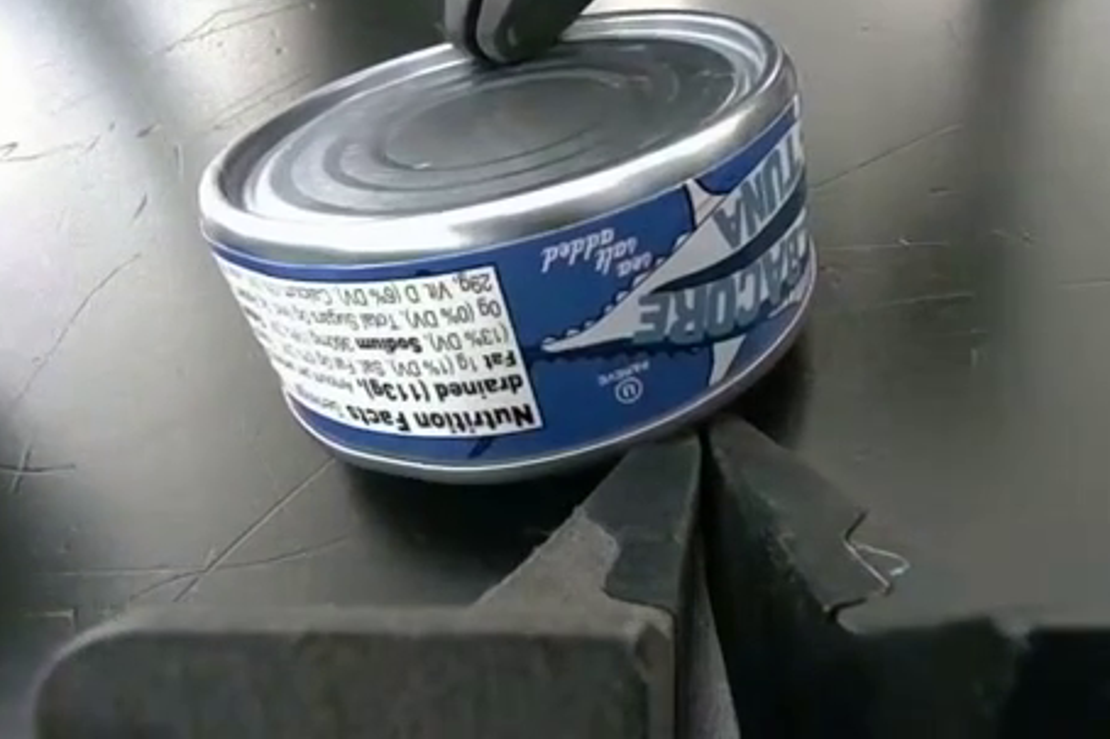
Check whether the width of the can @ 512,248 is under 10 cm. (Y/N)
Y
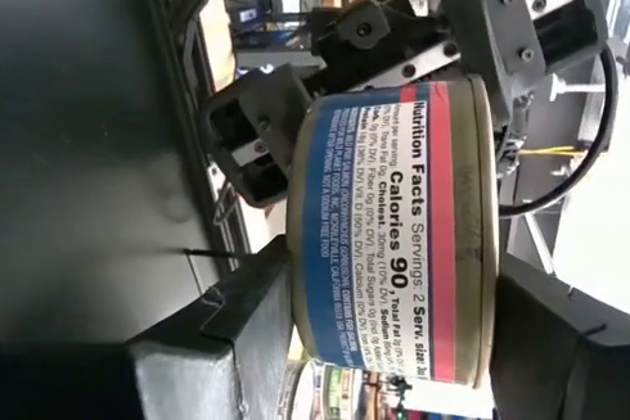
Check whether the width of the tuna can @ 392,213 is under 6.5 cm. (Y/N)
Y
